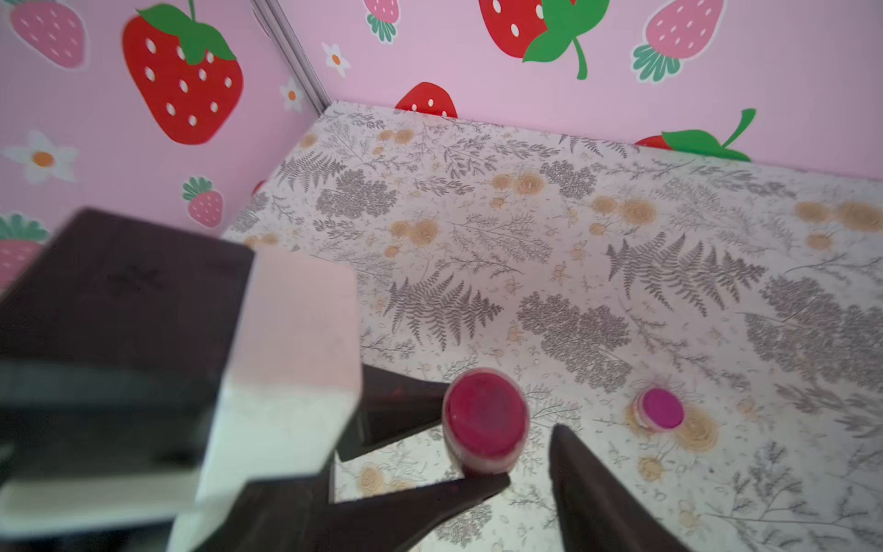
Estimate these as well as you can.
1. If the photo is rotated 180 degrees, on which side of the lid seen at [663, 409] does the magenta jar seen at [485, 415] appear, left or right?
Right.
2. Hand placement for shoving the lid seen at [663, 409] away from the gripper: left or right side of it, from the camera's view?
Left.
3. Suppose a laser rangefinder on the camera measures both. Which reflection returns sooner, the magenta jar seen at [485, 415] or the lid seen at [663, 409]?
The magenta jar.
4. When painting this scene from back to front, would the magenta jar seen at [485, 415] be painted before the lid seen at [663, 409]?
No.
